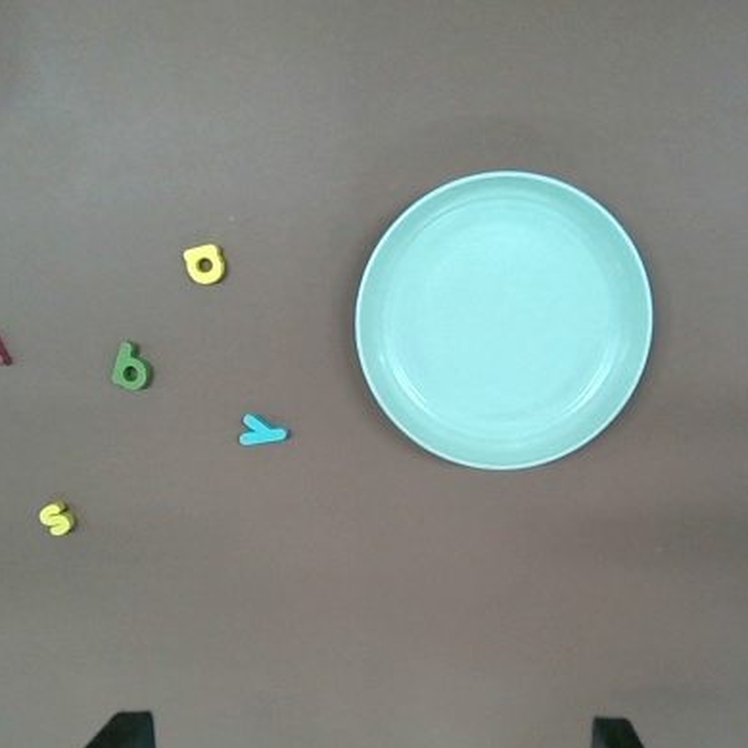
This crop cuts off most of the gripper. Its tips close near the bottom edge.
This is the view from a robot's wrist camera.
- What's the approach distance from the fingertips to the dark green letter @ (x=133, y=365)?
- Roughly 38.8 cm ahead of the tips.
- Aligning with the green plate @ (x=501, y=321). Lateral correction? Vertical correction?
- The move is 6.5 cm to the right and 11.7 cm up.
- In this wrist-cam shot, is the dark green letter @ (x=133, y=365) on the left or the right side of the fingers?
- I'd say left.
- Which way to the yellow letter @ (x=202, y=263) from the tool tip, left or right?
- It's left for the yellow letter @ (x=202, y=263).
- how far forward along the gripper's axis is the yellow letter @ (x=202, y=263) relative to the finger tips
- 37.7 cm in the pointing direction.
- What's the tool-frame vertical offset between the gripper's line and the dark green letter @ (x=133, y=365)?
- It's 8.7 cm up.
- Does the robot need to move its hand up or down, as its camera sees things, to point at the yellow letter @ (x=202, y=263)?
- Up, toward the yellow letter @ (x=202, y=263).
